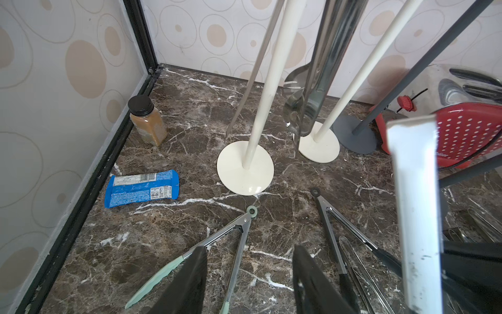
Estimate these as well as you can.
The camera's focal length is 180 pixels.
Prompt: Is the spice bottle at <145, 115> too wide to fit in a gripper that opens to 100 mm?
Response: no

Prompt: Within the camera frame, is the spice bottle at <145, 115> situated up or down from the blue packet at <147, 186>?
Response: up

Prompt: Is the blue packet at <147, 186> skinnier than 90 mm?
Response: yes

